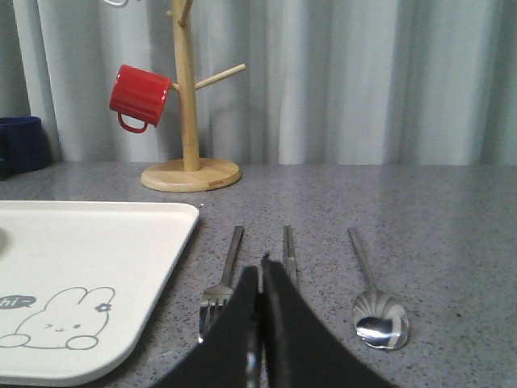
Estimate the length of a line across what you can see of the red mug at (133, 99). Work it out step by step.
Physical size ≈ 6.6 cm
Opposite edges: (113, 92), (162, 109)
Size in the image = √((162 − 113)² + (109 − 92)²) = 52 px
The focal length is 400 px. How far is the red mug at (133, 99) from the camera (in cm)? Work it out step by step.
Depth = focal length × physical size / size in the image = 400 × 6.6 / 52 = 50.8 cm
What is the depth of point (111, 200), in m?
0.520
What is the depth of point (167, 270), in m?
0.324
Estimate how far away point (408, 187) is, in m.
0.565
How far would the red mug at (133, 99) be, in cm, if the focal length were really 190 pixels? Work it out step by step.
Depth = focal length × physical size / size in the image = 190 × 6.6 / 52 = 24.1 cm
